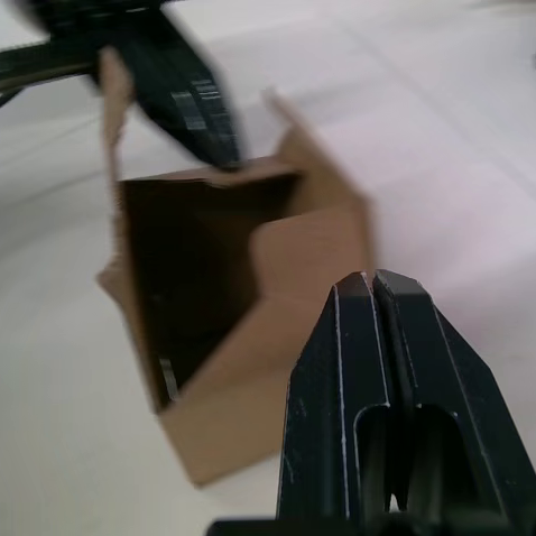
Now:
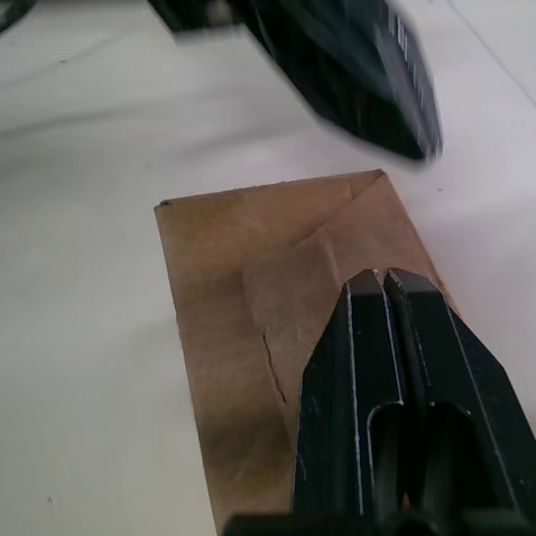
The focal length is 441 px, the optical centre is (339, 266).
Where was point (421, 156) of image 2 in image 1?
moved
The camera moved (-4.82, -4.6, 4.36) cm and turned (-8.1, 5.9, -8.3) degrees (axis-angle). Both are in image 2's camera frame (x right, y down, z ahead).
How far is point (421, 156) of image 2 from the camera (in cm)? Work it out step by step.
Match in image 1: it moved, so can't triangulate
Depth by eye ≈ 10.4 cm
